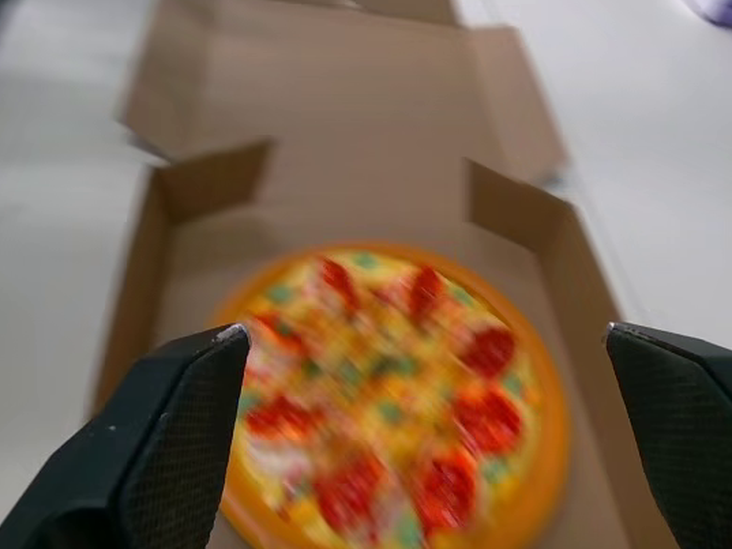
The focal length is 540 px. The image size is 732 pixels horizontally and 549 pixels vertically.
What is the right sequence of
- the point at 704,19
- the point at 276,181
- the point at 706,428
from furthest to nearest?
1. the point at 704,19
2. the point at 276,181
3. the point at 706,428

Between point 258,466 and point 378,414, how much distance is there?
0.173ft

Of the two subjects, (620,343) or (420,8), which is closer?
(620,343)

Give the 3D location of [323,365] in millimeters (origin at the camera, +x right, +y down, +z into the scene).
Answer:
(-19, 40, 235)

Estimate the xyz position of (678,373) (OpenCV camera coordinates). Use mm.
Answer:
(47, 15, 78)

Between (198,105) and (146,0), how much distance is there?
137 mm

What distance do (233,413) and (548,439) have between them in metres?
0.174

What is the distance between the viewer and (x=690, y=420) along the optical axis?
7.4 centimetres

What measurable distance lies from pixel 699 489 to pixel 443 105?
1.158ft

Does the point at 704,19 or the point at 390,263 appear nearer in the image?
the point at 390,263

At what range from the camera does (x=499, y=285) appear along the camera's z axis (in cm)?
29.9

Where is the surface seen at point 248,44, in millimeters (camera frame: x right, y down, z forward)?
(-86, -169, 401)

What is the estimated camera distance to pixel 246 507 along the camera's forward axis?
0.195m

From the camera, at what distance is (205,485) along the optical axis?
0.079m

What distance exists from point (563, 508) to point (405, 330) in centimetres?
10.6

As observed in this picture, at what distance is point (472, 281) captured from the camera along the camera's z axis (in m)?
0.278

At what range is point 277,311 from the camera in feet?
0.815

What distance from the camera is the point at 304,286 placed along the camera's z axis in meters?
0.259

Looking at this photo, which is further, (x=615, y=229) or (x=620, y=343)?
(x=615, y=229)

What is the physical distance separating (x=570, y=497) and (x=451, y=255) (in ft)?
0.460

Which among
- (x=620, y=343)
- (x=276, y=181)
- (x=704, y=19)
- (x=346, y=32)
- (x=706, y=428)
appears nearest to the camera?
(x=706, y=428)

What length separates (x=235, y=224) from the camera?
297 mm

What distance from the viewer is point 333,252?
0.276 metres
